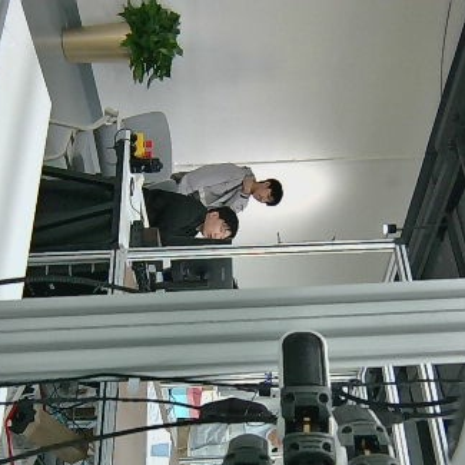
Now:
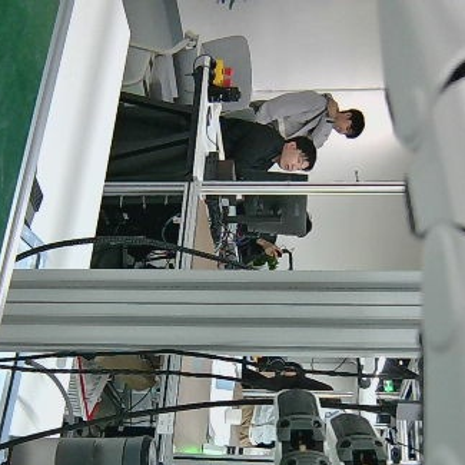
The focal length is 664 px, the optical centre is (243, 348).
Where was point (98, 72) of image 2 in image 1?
[20, 137]
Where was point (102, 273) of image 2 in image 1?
[35, 303]
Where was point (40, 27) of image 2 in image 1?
out of view
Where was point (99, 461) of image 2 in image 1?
out of view
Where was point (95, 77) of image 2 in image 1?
[18, 142]
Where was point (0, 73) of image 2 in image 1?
out of view
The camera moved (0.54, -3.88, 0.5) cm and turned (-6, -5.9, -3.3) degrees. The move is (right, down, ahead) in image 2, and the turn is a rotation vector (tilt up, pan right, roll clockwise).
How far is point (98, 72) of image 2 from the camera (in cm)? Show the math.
In image 1: (20, 137)
Lens distortion: small
Without the rotation = (20, 137) rotated by (6, 5.9, 3.3) degrees = (101, 54)
Shift in y = 54 - 72 = -18 px
Pixels from centre = 54 - 348 = -294 px
Depth = (focal length * move down - pixels from centre * move ahead) / shift = (664 * (-3.88) - (-294) * 0.5) / (-18) = (-2576.32 - (-147)) / (-18) = -2429.32 / (-18) = 135.0 cm
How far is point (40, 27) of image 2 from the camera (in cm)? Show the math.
In image 1: out of view, so can't triangulate
Depth by eye: about 39.9 cm
